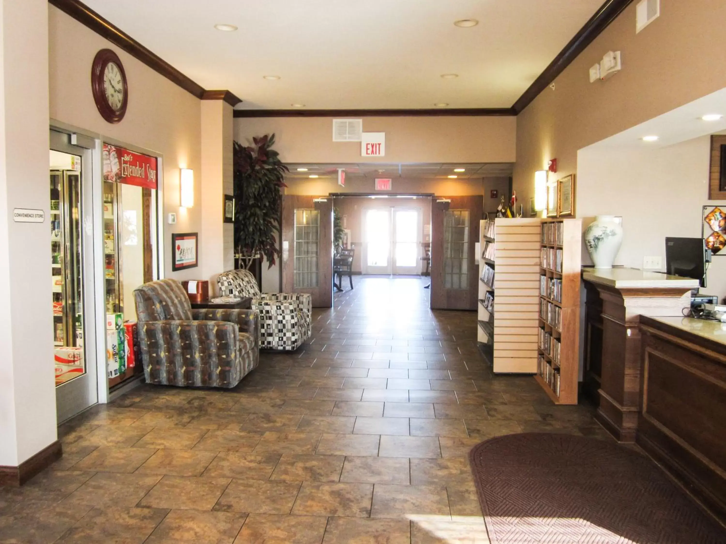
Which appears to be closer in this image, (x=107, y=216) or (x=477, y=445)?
(x=477, y=445)

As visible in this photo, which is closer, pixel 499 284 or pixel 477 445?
pixel 477 445

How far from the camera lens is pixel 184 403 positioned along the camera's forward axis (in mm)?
4598

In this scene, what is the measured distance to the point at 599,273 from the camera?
4.39 metres

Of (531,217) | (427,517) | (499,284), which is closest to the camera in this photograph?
(427,517)

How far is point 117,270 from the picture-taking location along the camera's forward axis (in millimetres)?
4875

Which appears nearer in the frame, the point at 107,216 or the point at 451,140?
the point at 107,216

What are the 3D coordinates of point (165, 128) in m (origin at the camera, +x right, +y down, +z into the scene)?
(-2.04, -1.48, 5.73)

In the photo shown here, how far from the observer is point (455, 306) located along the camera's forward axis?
9.93 m

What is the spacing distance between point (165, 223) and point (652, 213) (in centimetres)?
464

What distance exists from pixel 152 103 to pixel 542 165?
4.18 metres

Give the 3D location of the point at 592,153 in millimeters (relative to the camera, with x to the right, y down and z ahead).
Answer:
(2040, -1057, 4957)

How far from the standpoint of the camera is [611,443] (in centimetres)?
377

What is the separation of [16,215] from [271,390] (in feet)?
8.51

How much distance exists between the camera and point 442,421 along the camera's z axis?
13.8 feet

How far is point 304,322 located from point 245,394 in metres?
1.99

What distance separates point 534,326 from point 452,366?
98cm

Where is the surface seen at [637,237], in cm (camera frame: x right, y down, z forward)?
(245, -31, 496)

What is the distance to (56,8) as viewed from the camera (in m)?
3.92

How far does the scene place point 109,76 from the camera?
4625 millimetres

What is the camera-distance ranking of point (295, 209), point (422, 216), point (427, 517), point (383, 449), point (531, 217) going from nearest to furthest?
point (427, 517), point (383, 449), point (531, 217), point (295, 209), point (422, 216)

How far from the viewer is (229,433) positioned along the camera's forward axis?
3.93 metres

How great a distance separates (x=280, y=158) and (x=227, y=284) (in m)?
2.33
